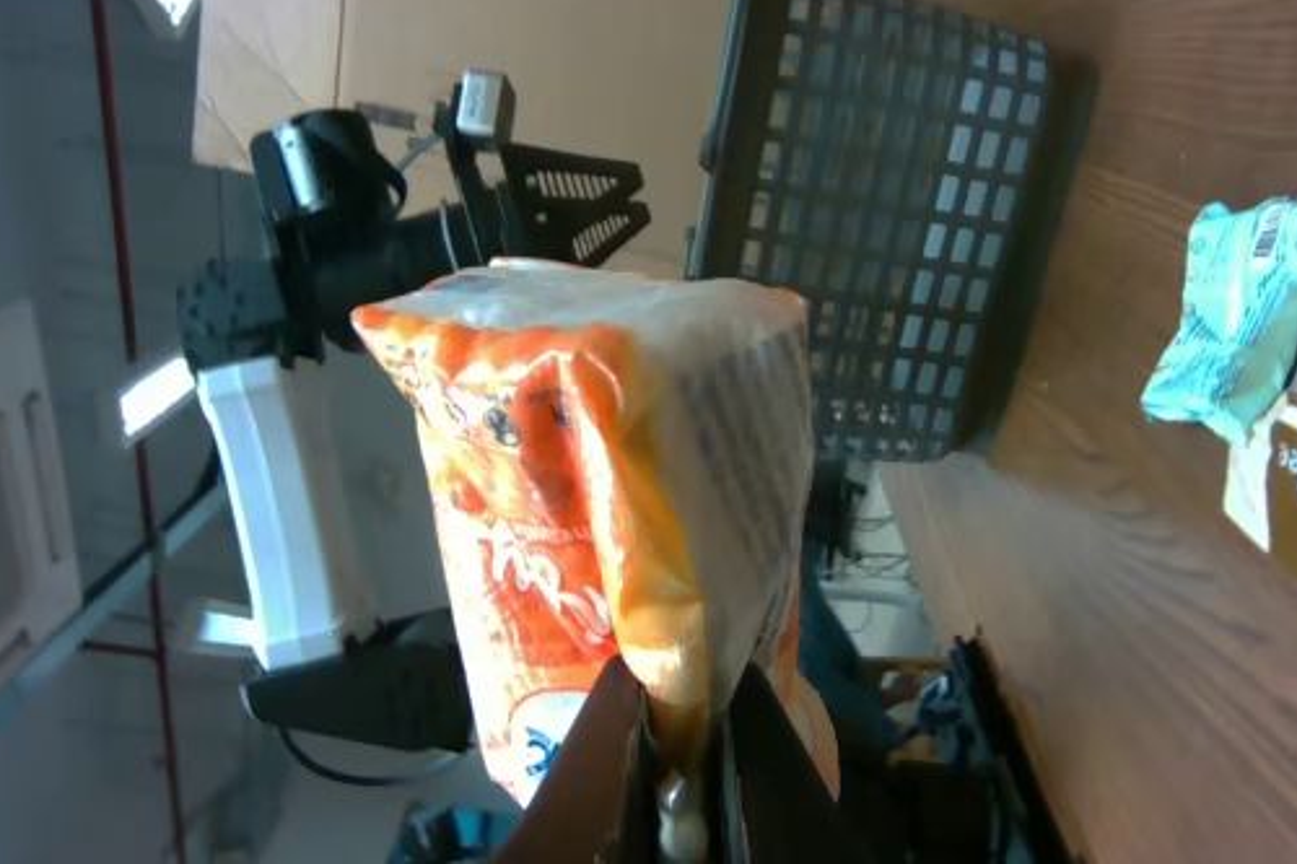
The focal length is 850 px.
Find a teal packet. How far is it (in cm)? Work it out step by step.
Position in the image: (1254, 250)
Edges: (1206, 424), (1269, 199)
Apparent size = sqrt((1269 - 1206)^2 + (424 - 199)^2) = 234 px
Real size ≈ 11.0 cm
Distance from the camera = focal length * real size / apparent size = 850 * 11.0 / 234 = 40.0 cm
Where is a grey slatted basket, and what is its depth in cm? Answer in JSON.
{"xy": [867, 149], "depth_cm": 61.2}
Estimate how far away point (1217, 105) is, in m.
0.48
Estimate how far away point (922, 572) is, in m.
0.82
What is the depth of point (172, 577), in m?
3.23
